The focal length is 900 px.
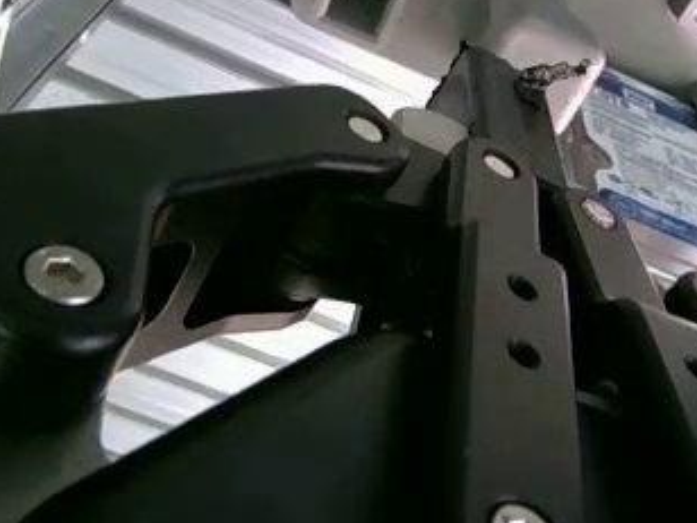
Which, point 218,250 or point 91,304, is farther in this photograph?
point 218,250

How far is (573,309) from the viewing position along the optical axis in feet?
0.36

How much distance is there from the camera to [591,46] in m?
0.22

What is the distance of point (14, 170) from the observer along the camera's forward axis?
8.3 cm

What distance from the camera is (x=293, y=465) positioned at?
73 mm

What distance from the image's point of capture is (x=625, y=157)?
0.30 metres

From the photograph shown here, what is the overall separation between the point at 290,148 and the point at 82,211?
28mm

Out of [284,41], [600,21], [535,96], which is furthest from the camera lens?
[284,41]

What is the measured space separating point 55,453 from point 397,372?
0.03 m

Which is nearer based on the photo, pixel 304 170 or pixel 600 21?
pixel 304 170

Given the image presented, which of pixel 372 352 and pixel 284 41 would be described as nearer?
pixel 372 352

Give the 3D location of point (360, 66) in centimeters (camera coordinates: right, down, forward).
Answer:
(0.6, -8.5, 38.7)

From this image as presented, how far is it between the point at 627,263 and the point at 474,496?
2.30 inches

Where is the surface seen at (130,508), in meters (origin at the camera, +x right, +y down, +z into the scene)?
(-0.015, 0.017, 0.065)

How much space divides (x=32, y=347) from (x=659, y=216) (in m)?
0.24

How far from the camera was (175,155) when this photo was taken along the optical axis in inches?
3.70

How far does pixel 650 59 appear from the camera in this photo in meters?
0.36

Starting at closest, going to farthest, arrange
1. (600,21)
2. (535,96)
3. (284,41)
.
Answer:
(535,96)
(600,21)
(284,41)

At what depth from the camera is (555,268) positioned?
0.10m

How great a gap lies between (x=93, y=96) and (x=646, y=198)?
254 mm

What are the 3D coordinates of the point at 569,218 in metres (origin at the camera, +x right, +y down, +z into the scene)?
(0.030, -0.006, 0.120)

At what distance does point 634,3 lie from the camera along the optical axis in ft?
1.14
